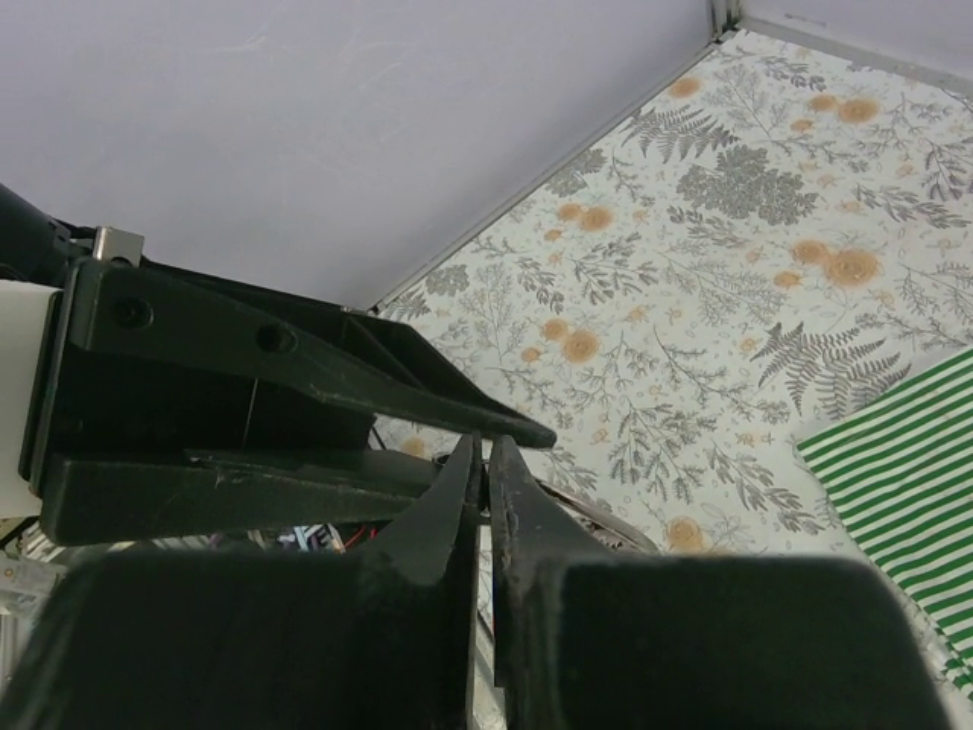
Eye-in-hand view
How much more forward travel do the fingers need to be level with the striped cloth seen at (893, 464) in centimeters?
Approx. 14.6 cm

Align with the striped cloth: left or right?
Right

